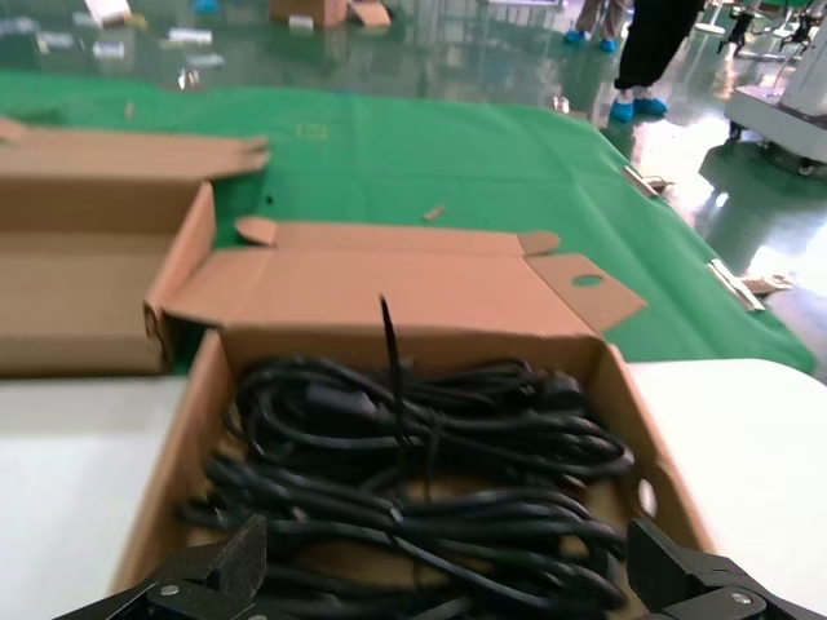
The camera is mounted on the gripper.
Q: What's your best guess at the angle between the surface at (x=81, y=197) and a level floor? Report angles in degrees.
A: About 82°.
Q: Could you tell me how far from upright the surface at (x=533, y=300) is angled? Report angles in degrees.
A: About 71°.
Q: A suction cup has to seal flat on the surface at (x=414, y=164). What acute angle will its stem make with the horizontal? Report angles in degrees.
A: About 89°.
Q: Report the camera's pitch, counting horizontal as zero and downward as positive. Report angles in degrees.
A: About 41°.
